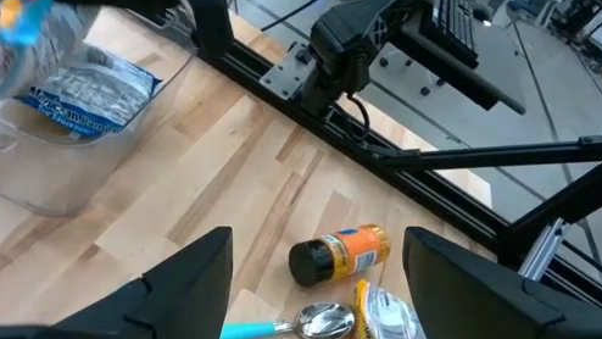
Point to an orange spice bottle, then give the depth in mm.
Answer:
(338,256), 392 mm

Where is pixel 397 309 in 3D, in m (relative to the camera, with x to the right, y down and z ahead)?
(0.094, 0.136, 0.386)

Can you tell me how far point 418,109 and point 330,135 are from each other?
7.988 feet

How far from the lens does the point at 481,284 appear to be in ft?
0.24

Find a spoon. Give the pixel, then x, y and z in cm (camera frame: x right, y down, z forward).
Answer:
[295, 327], at (-0.5, 14.7, 36.5)

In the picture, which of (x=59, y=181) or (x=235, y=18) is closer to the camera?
(x=59, y=181)

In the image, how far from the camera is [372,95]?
104.60 inches

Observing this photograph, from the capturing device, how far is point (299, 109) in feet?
1.89

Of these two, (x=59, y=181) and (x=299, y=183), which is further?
(x=299, y=183)

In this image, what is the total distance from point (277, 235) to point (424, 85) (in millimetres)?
2993

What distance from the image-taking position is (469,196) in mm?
633

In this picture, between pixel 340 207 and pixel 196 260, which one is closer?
pixel 196 260

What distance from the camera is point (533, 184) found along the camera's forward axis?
9.473 feet

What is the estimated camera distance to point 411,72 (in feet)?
10.53

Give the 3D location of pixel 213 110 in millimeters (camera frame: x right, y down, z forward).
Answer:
(-115, -78, 516)

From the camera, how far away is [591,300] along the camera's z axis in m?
0.61

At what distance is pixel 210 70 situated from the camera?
0.57 m

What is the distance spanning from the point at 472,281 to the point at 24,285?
1.063 feet

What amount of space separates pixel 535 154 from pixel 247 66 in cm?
40.9
